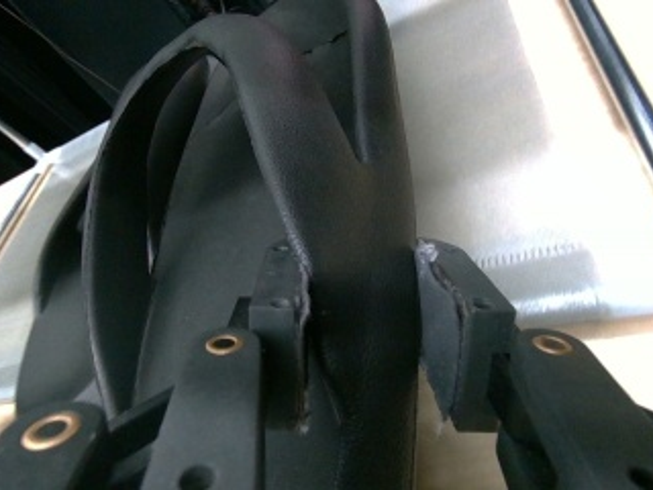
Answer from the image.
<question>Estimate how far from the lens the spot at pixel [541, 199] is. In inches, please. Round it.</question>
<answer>That's 6 inches.</answer>
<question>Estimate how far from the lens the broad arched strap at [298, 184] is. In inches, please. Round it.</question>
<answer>That's 3 inches.</answer>
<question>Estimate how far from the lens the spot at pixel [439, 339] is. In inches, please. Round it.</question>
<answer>That's 3 inches.</answer>
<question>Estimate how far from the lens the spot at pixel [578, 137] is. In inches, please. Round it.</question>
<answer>That's 6 inches.</answer>
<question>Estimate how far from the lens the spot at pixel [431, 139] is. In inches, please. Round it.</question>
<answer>That's 8 inches.</answer>
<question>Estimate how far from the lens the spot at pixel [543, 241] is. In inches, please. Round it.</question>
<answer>That's 6 inches.</answer>
